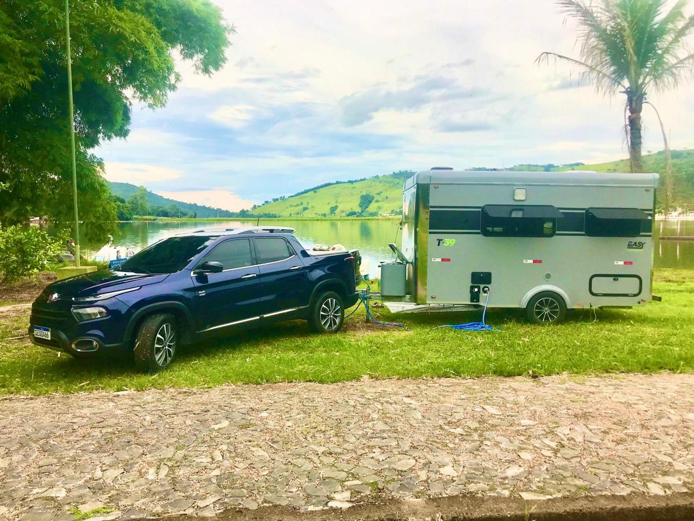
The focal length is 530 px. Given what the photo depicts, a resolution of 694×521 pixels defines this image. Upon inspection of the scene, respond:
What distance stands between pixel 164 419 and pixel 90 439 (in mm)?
675

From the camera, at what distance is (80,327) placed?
21.2ft

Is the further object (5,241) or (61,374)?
(5,241)

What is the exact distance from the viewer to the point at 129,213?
108ft

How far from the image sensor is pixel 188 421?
16.0 feet

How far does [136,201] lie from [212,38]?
3281 centimetres

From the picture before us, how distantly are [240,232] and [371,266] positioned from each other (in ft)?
23.6

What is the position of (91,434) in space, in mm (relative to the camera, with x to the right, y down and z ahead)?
(-2198, 1499, 4566)

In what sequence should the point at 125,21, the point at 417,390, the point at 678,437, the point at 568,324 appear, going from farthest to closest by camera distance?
the point at 125,21, the point at 568,324, the point at 417,390, the point at 678,437

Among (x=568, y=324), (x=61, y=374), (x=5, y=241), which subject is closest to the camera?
(x=61, y=374)

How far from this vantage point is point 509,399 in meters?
5.53

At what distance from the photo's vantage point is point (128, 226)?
29.2 metres

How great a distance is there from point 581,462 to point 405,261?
709 cm

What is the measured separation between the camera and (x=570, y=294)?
10.2 m

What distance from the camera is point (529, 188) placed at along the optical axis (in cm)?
1002

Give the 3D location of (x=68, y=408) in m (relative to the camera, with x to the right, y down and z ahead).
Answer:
(-2.81, 1.49, 5.35)

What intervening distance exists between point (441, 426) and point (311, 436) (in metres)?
1.16

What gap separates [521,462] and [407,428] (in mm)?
1036

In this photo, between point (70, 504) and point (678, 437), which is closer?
point (70, 504)

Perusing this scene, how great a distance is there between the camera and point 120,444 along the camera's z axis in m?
4.35

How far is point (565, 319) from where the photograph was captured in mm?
10867

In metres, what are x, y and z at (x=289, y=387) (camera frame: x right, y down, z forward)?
(-0.66, 1.46, 6.11)

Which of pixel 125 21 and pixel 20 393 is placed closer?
pixel 20 393
